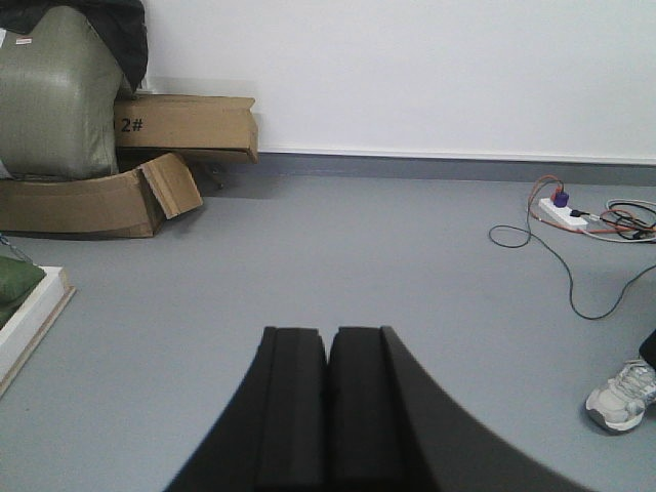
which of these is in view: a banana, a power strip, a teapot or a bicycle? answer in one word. strip
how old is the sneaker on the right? can't tell from a photo
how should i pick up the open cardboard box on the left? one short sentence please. take the load off it first, then lift it from underneath with both hands.
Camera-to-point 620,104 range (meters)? 2.09
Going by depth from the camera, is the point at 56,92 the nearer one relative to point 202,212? yes
